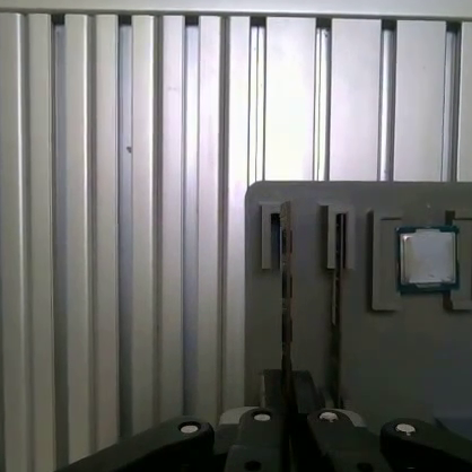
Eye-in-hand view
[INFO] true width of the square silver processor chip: 3.2 centimeters.
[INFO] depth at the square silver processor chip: 25.4 centimeters.
